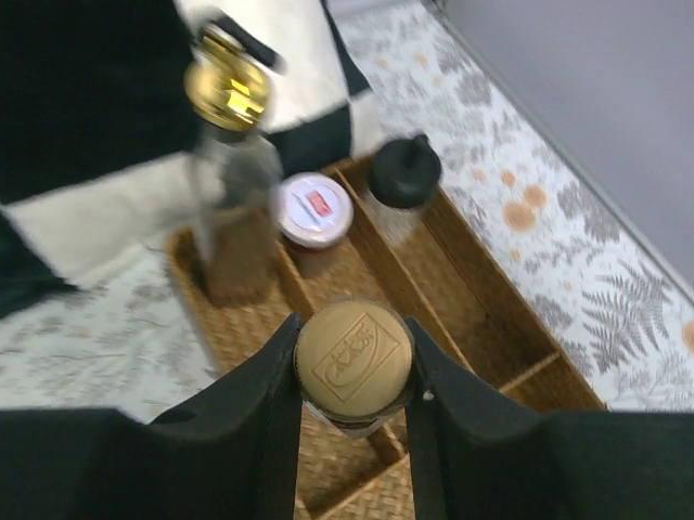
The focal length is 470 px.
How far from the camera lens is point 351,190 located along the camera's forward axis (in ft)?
1.41

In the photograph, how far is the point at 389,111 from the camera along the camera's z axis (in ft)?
1.89

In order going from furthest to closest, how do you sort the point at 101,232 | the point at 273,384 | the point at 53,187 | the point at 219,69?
the point at 101,232
the point at 53,187
the point at 219,69
the point at 273,384

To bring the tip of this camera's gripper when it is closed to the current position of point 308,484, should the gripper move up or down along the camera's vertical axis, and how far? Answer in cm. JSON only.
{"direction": "down", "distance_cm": 16.3}

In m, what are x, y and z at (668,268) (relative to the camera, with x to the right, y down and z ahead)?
(0.392, 0.010, 0.549)

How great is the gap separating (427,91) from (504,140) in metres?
0.12

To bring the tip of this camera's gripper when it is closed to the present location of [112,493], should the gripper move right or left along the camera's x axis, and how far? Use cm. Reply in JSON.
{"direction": "left", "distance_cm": 2.2}

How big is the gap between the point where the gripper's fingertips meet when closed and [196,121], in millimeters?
255

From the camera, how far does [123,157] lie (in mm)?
323

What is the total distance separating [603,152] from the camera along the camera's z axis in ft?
2.00

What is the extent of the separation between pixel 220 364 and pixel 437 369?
315 mm

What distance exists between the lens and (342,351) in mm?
108

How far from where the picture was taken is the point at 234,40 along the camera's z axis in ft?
0.68

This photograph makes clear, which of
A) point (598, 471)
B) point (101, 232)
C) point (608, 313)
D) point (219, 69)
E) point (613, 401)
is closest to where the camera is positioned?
point (598, 471)

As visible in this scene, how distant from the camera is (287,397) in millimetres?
102

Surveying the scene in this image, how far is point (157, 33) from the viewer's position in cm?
31.5

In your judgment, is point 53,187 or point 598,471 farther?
point 53,187

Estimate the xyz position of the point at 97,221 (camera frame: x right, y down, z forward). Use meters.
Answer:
(-0.181, -0.028, 0.344)

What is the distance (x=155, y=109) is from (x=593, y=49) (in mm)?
523

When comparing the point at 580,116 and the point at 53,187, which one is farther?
the point at 580,116

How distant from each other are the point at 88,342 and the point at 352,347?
37.1 cm

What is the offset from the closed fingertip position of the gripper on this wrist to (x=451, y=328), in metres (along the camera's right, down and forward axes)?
(0.100, 0.047, 0.306)

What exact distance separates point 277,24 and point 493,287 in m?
0.30

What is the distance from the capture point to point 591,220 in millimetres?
549

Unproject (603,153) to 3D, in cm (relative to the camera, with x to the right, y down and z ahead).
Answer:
(34.5, -14.3, 61.1)

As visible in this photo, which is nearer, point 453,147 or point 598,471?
point 598,471

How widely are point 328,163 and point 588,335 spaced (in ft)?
1.06
